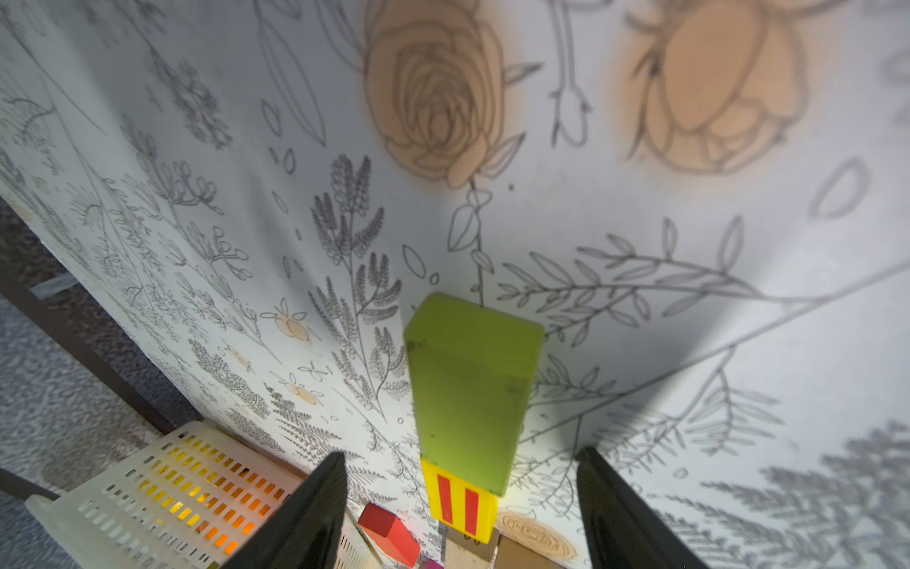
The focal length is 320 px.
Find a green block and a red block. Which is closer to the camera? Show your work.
Green block: pixel (472, 346), depth: about 7.0 cm
Red block: pixel (380, 522), depth: about 24.4 cm
Comparison: 7.0 < 24.4
Closer: green block
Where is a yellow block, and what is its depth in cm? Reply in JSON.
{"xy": [462, 506], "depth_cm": 12.0}
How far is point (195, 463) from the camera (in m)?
0.28
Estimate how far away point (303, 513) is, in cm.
7.1
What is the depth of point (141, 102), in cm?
8.8
